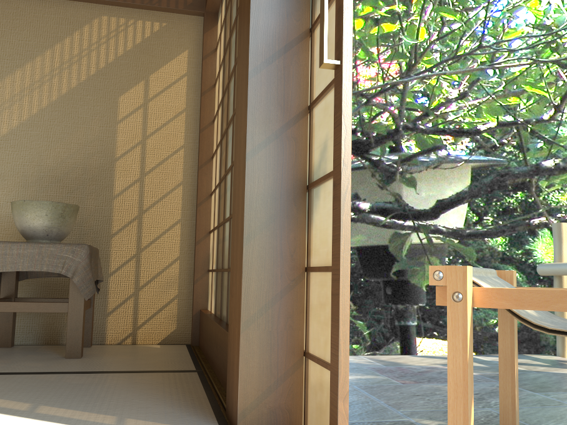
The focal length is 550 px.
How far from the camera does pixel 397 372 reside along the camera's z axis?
330 cm

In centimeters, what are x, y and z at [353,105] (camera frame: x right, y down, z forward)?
(106, -162, 841)

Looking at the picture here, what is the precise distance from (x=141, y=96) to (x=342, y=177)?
2.66 metres

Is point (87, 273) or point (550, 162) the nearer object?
point (87, 273)

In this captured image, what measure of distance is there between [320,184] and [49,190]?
8.18 ft

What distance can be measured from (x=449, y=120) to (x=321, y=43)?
6.69 meters

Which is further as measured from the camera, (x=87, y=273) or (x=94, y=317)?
(x=94, y=317)

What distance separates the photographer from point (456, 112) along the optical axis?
766cm

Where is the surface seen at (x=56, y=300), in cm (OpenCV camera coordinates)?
(-134, 52, 326)

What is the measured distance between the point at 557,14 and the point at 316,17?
6.52 metres

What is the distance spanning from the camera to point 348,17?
1.42 metres

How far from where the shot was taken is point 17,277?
3.24 metres

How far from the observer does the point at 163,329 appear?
3.57 metres

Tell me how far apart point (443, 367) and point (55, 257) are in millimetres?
2436

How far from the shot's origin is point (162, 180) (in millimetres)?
3670

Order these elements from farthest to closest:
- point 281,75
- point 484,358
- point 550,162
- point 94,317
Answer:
point 550,162, point 484,358, point 94,317, point 281,75

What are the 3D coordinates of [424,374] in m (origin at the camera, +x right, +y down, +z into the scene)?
(0.83, 0.95, 3.26)

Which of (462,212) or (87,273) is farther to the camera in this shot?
(462,212)

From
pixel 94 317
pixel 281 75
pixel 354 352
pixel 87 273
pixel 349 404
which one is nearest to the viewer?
pixel 281 75

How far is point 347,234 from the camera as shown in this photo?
1.36 meters

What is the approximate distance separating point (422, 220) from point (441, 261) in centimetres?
63

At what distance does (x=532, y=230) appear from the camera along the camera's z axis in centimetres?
692

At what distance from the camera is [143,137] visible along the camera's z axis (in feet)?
12.0
